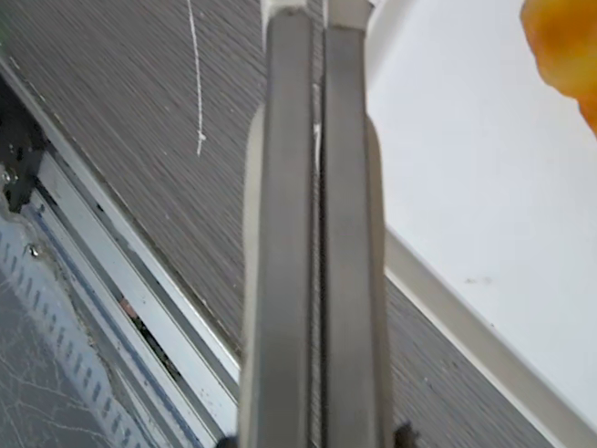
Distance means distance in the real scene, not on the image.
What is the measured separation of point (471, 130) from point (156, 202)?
0.188m

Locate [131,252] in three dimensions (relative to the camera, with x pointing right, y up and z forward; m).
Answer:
(-0.097, -0.013, 0.366)

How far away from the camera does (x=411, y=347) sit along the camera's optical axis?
259mm

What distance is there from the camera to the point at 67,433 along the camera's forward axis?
1.433 feet

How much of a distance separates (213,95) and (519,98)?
152 millimetres

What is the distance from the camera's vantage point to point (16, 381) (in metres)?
0.471

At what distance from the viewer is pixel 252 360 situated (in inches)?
3.23

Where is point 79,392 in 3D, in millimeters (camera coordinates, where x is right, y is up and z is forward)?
(-139, -97, 419)

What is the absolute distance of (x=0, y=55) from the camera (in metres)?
0.414

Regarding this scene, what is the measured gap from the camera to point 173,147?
1.062ft

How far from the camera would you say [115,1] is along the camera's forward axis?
0.329m

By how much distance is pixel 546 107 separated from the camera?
20.0cm

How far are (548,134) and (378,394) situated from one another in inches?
5.88

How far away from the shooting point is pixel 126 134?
34.6 centimetres

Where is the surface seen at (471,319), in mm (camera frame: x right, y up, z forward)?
(64, -32, 233)

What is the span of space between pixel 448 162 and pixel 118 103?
20.3cm

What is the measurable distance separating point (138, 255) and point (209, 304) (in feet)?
0.189

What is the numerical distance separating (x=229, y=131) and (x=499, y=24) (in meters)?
0.142
